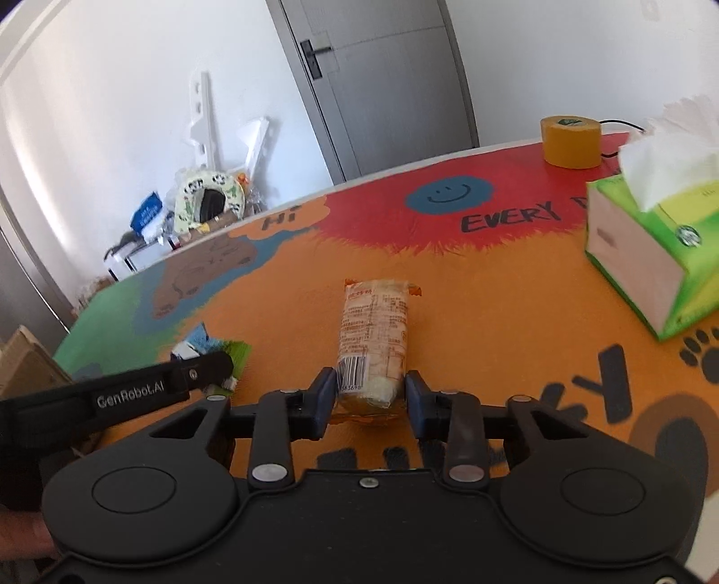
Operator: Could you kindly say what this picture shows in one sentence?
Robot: The picture shows a black robotic gripper in front of a wrapped packet on a brightly painted table, with various items around it.
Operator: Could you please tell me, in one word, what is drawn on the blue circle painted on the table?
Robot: Smiley
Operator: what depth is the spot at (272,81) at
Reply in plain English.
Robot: Maybe 141.5 centimeters.
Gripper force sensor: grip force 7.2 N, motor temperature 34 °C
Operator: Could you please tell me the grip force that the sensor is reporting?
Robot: The sensor is reporting a grip force of 7.2 N.
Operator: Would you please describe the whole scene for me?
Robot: A black gripper reaches over a colourfully painted tabletop, with a wrapped packet standing between its jaws. A green tissue box and a yellow roll are on the right, while a small crumpled packet and a cluster of assorted items are on the left. Behind the table are white walls and a grey door.
